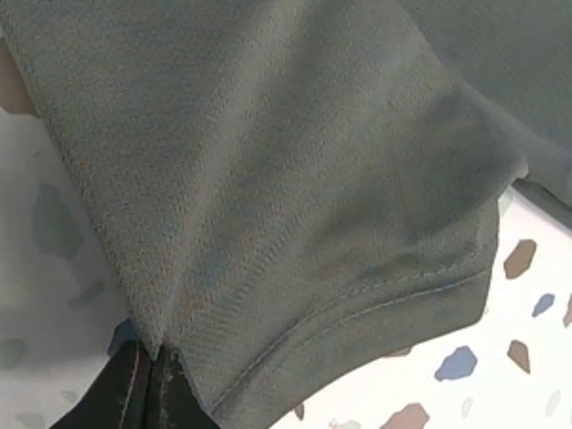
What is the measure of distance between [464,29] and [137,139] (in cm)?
11.2

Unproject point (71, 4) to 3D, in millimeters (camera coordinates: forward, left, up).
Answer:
(156, 46, 45)

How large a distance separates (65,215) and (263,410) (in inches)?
3.14

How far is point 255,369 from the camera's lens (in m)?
0.197

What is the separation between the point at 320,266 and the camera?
202 mm

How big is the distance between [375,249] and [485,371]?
84mm

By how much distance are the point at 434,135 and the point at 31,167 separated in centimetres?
11.5

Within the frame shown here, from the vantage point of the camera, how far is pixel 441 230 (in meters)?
0.219

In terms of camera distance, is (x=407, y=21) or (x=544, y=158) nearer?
(x=407, y=21)

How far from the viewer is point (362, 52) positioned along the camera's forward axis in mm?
199

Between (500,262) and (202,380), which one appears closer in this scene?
(202,380)

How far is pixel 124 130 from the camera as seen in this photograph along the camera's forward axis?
0.161 metres

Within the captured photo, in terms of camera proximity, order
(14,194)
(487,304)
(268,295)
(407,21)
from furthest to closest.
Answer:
(487,304) > (407,21) > (268,295) > (14,194)

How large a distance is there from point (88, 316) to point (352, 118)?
0.085m

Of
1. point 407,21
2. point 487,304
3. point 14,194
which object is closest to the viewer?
point 14,194

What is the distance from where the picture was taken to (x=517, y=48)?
9.37 inches

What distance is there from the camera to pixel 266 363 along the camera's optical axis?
0.657 ft

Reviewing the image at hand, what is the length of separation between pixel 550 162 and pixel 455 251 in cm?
5.2

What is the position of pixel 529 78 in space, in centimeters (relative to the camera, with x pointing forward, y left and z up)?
(24.3, -7.5, 4.2)

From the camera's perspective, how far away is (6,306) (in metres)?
0.169

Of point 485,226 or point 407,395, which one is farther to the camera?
point 407,395

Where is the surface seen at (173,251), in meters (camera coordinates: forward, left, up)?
(0.163, 0.025, -0.008)

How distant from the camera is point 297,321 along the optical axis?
203 millimetres
